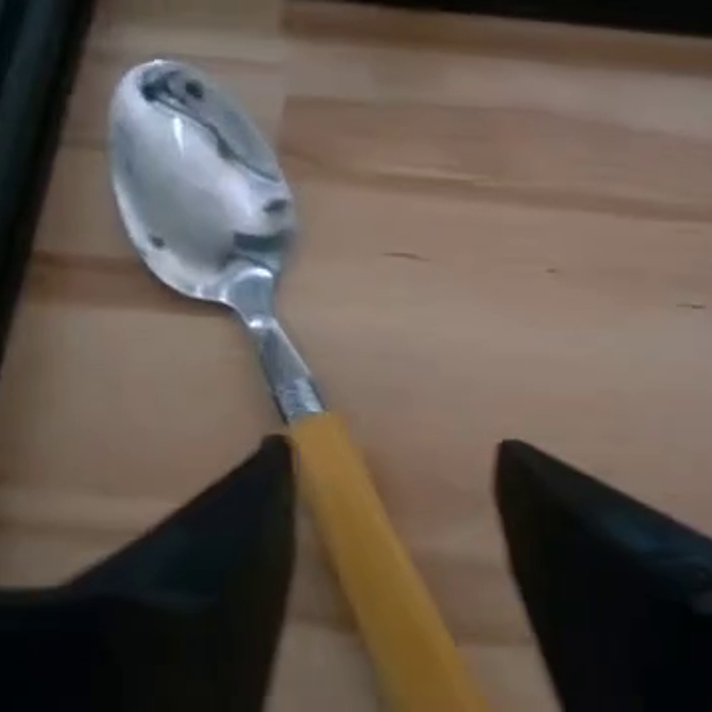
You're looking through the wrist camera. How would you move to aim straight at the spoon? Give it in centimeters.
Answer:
4.9 centimeters left, then 4.4 centimeters up
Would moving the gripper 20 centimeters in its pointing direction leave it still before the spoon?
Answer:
nope
